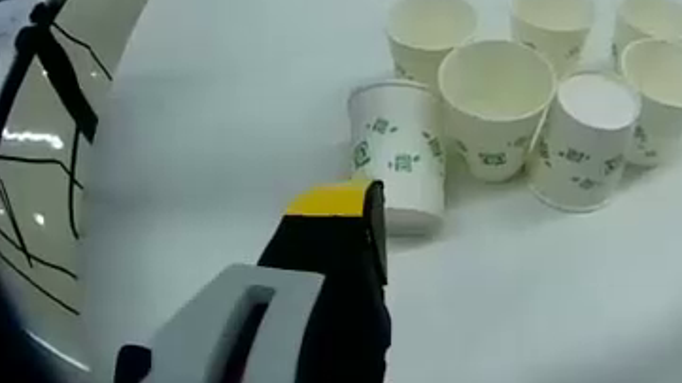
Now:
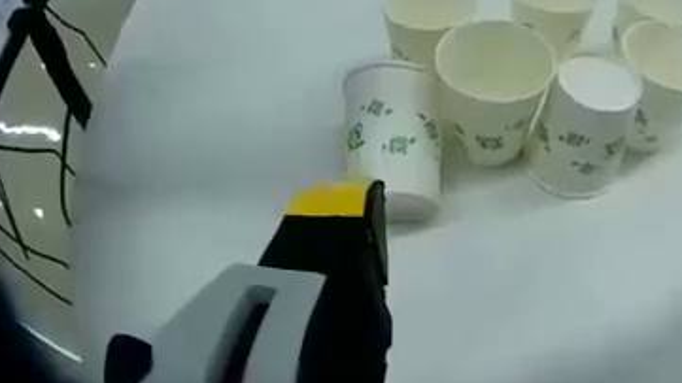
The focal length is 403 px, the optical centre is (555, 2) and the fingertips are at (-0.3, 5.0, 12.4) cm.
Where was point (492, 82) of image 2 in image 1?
[493, 100]
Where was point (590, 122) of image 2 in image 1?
[589, 139]
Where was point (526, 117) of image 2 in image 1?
[526, 135]
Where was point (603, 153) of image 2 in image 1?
[603, 169]
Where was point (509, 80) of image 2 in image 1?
[510, 98]
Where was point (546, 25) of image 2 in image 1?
[547, 43]
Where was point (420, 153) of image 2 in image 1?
[424, 170]
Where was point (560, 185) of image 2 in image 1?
[560, 199]
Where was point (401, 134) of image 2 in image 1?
[406, 152]
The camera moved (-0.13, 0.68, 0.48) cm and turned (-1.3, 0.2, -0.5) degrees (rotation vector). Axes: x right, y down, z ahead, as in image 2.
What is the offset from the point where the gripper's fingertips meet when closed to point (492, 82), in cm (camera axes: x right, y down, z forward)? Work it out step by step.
Same point in image 1: (493, 100)
Lens distortion: small
With the camera's turn undone = (493, 100) rotated by (1.3, -0.2, 0.5) degrees = (491, 90)
Shift in y = 90 - 82 = 8 px, too small to triangulate
Depth by eye: about 24.5 cm
Right of the camera: about -4.0 cm
Down from the camera: about 4.9 cm
From the fingertips = (right, down, depth) - fingertips = (-4.0, 4.9, 24.5) - (-0.3, 5.0, 12.4) = (-3.7, -0.1, 12.1) cm
Between the fingers? no
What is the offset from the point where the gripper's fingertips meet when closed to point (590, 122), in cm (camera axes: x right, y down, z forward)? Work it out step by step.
Same point in image 1: (589, 139)
Lens distortion: small
With the camera's turn undone = (589, 139) rotated by (1.3, -0.2, 0.5) degrees = (586, 129)
Shift in y = 129 - 122 = 7 px, too small to triangulate
Depth by eye: about 22.3 cm
Right of the camera: about 2.0 cm
Down from the camera: about 6.9 cm
From the fingertips = (right, down, depth) - fingertips = (2.0, 6.9, 22.3) - (-0.3, 5.0, 12.4) = (2.3, 1.9, 9.9) cm
Between the fingers? no
